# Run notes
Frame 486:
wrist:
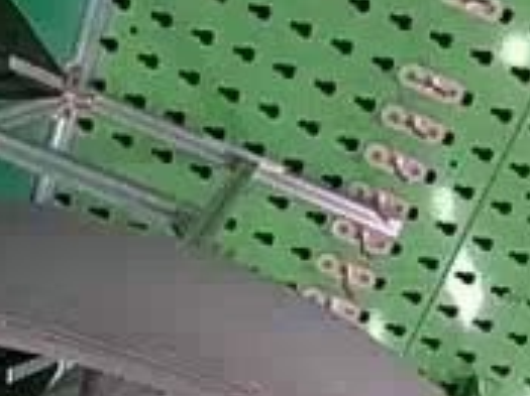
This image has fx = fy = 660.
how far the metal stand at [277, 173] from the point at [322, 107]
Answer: 9.4 cm.
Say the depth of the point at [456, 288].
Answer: 80.0 cm.
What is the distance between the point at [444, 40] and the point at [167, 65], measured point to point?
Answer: 31.9 cm.
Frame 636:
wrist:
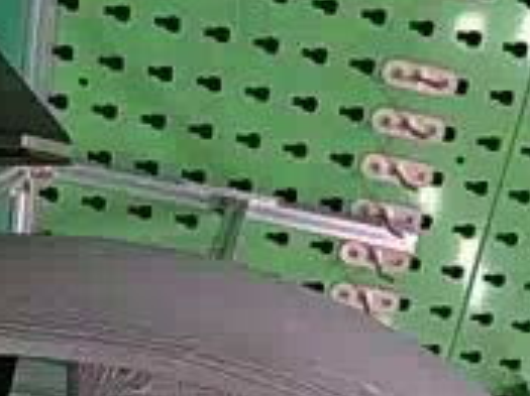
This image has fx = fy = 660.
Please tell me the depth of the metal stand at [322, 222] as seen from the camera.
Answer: 69.3 cm.
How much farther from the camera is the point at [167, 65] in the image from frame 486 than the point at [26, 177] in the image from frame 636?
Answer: 10.2 cm.
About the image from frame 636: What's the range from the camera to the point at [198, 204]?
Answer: 69.6 cm.
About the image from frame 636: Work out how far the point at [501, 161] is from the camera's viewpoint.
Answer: 68.5 cm.
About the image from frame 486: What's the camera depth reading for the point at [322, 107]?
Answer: 76.2 cm.
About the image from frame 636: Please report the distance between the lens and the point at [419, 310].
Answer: 73.3 cm.
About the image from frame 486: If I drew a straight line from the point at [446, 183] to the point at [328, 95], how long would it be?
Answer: 17.5 cm.
